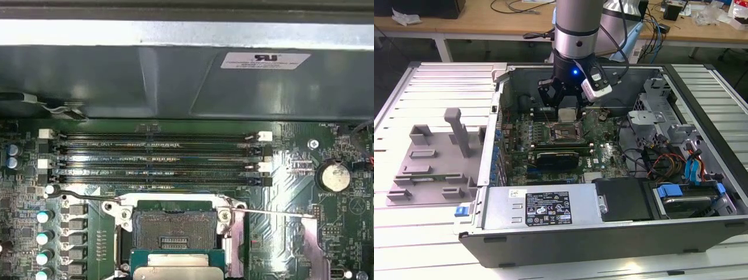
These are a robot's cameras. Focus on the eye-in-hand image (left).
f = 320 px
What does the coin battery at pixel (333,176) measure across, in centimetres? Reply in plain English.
The width across the coin battery at pixel (333,176) works out to 2.4 cm.

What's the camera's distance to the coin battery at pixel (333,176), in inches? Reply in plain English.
Along the camera's viewing axis, the coin battery at pixel (333,176) is 8.9 in out.

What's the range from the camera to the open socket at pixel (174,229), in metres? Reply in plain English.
Measured from the camera, the open socket at pixel (174,229) is 0.227 m away.

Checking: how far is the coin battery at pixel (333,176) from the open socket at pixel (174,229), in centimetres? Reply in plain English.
The coin battery at pixel (333,176) and the open socket at pixel (174,229) are 11.9 cm apart.

